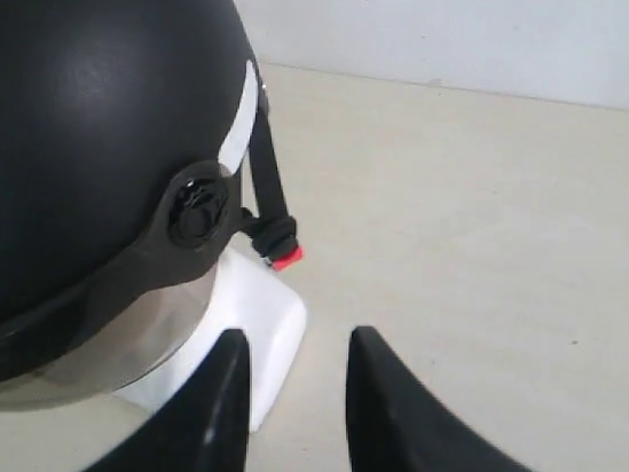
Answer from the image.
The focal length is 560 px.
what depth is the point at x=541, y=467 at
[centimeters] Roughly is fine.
43
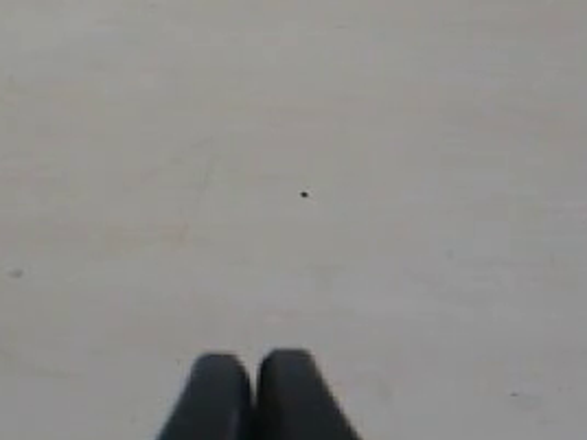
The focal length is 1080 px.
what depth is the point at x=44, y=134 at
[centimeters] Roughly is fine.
48
